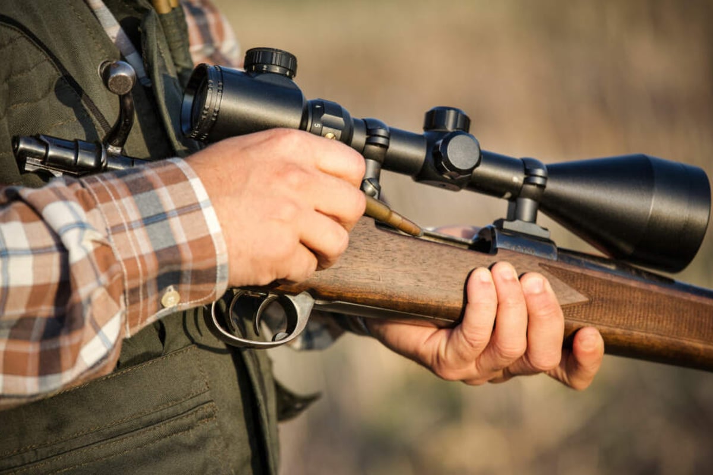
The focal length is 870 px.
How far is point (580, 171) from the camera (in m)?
0.607
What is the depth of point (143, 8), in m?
0.549
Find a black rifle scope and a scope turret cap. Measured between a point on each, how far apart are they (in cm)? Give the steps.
Black rifle scope: at (456, 161), depth ≈ 55.2 cm
Scope turret cap: at (271, 61), depth ≈ 50.6 cm
Difference in the image plane ≈ 12.5 cm
Depth difference = 55.2 - 50.6 = 4.6 cm
Distance = √(difference in the image plane² + depth difference²) = √(12.5² + 4.6²) = 13.3 cm
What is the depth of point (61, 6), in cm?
50.6
